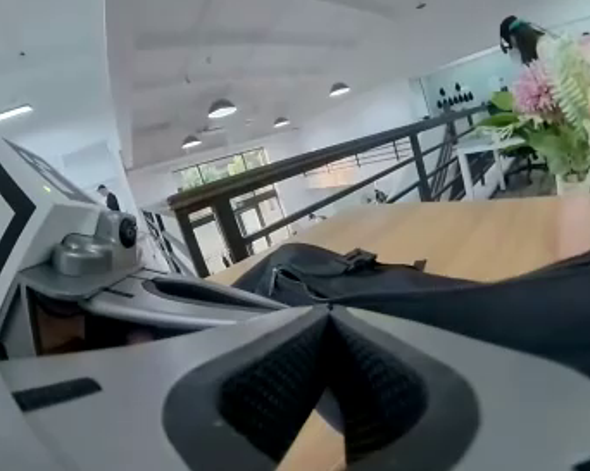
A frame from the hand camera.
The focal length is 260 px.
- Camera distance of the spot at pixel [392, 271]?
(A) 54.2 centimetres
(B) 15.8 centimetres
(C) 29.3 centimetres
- C
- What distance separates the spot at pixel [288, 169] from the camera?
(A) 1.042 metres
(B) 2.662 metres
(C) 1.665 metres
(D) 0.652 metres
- A
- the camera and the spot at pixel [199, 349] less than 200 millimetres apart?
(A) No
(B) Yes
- B
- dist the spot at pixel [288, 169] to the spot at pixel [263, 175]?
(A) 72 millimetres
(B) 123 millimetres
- B
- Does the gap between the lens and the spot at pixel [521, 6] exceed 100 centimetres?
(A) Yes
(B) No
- A
